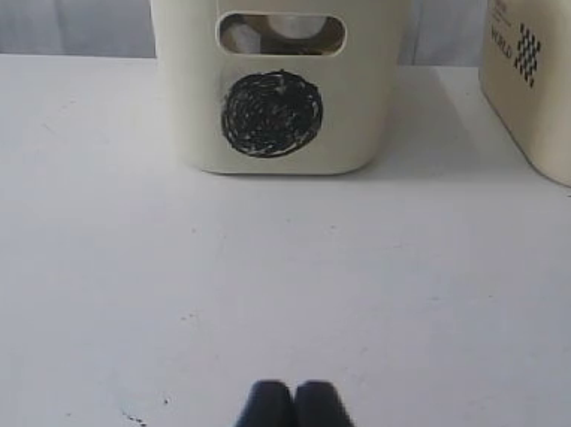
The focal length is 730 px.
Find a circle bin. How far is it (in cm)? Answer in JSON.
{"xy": [250, 114], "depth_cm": 48.1}
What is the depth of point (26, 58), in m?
0.680
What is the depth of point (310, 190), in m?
0.507
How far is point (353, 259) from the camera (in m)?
0.443
